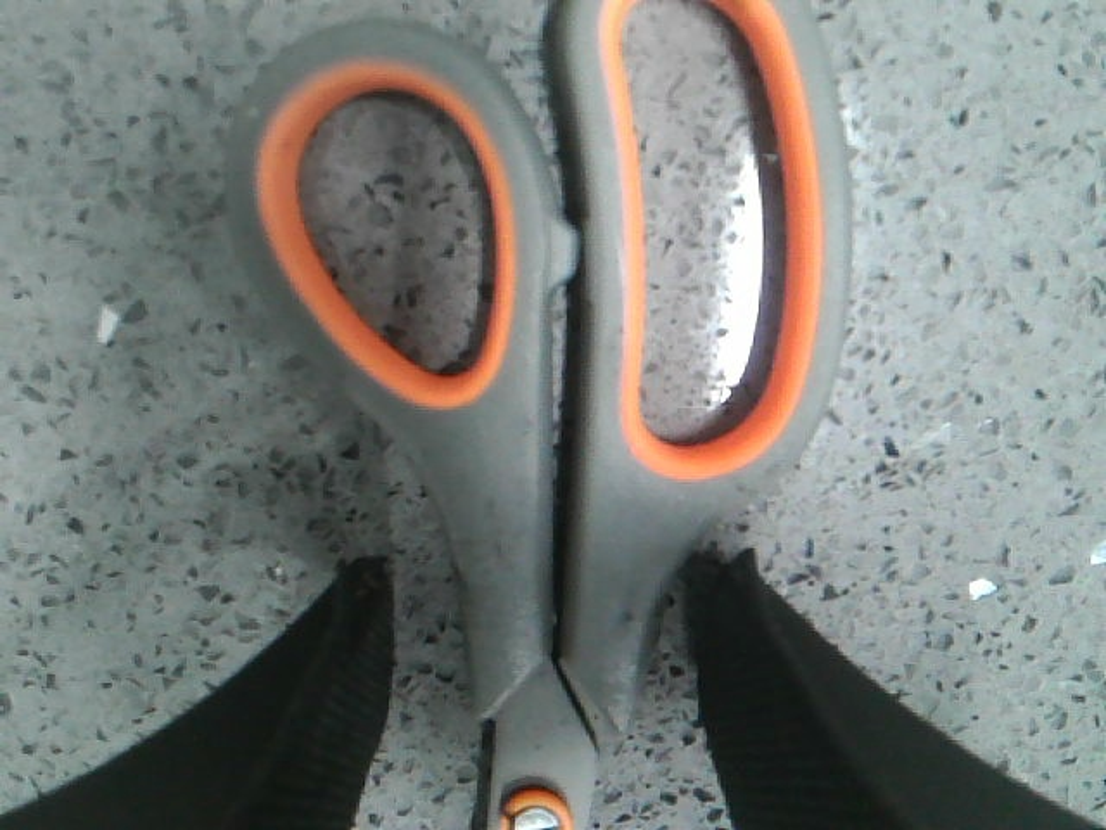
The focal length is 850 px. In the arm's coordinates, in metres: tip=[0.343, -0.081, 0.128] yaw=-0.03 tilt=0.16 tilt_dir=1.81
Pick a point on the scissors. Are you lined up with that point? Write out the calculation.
Scissors: at (555, 656)
Spot straight below the gripper: (551, 612)
Error right in the picture ≈ 0.001 m
Error up in the picture ≈ -0.008 m
Picture right, in the arm's axes = (cos(yaw), sin(yaw)) = (cos(-0.03), sin(-0.03)) = (1.000, -0.030)
Picture up, in the arm's axes = (-sin(yaw), cos(yaw)) = (0.030, 1.000)
Move = error right × picture right + error up × picture up = 0.001 × (1.000, -0.030) + (-0.008) × (0.030, 1.000) = (0.001, -0.008) m
Goal = tip + move = (0.343, -0.081) + (0.001, -0.008) = (0.344, -0.089) m
Length of the move = √(0.001² + (-0.008)²) = 0.008 m
Lined up (within 0.02 m)? 0.008 < 0.02, so yes
